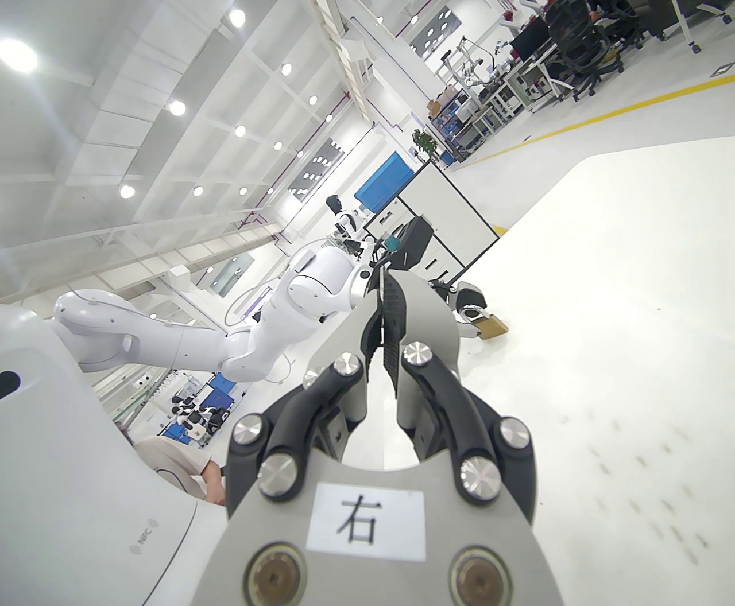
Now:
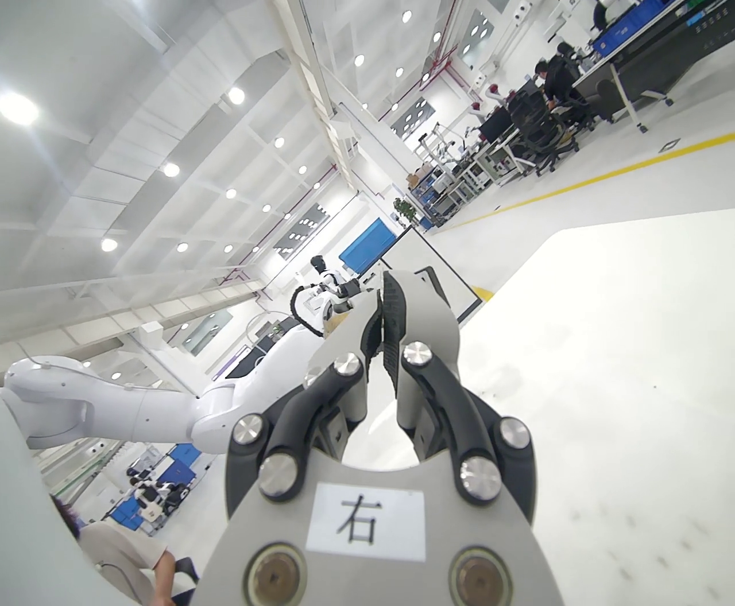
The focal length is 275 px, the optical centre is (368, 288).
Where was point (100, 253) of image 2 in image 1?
[120, 200]
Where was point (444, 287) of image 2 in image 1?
[464, 226]
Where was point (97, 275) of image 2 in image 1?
[120, 222]
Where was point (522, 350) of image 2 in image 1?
[532, 277]
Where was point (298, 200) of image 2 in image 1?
[310, 135]
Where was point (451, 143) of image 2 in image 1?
[479, 62]
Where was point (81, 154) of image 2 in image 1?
[86, 98]
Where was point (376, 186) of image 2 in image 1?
[394, 116]
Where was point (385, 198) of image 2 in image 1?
[403, 130]
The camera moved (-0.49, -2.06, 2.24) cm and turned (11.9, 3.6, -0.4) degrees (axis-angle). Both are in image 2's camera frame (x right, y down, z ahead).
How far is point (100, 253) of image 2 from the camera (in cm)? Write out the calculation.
Match in image 1: (120, 200)
Lens distortion: too large to triangulate
Depth by eye ~ 348.3 cm
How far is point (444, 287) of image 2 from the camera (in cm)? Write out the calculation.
Match in image 1: (464, 226)
Lens distortion: small
Corrected for the turn = (464, 226) rotated by (-11.9, -3.6, 0.4) degrees = (443, 285)
Shift in y = 285 - 287 = -2 px, too small to triangulate
Depth by eye ~ 245.3 cm
